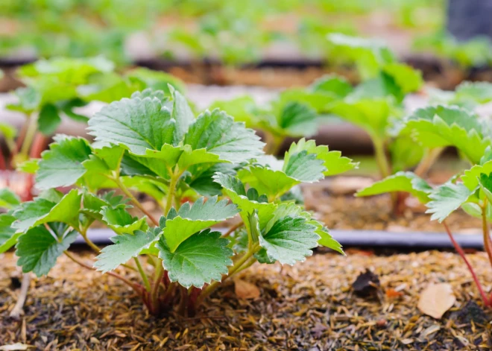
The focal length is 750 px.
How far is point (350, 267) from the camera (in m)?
0.720
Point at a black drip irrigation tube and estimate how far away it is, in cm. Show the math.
Position in the image: (358, 240)
Edges: (80, 237), (480, 240)
Size in the image = √((480 - 80)² + (240 - 237)²) = 400 px
True size ≈ 40.2 cm
Distance from the camera = focal length × true size / size in the image = 750 × 40.2 / 400 = 75.4 cm
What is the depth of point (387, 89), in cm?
89.5
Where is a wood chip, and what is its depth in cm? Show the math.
Position in the image: (436, 299)
Edges: (420, 311), (452, 288)
Size in the image = √((452 - 420)² + (311 - 288)²) = 39 px
True size ≈ 3.4 cm
Distance from the camera = focal length × true size / size in the image = 750 × 3.4 / 39 = 65.4 cm
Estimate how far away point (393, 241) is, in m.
0.757
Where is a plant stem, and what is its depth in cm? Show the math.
Position in the image: (467, 264)
Edges: (443, 221), (488, 305)
Size in the image = √((488 - 443)² + (305 - 221)²) = 95 px
True size ≈ 8.2 cm
Distance from the camera = focal length × true size / size in the image = 750 × 8.2 / 95 = 64.7 cm
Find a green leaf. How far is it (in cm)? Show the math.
Position in the image: (134, 124)
Edges: (89, 123), (174, 126)
Size in the image = √((174 - 89)² + (126 - 123)²) = 85 px
True size ≈ 6.6 cm
Distance from the camera = focal length × true size / size in the image = 750 × 6.6 / 85 = 58.2 cm
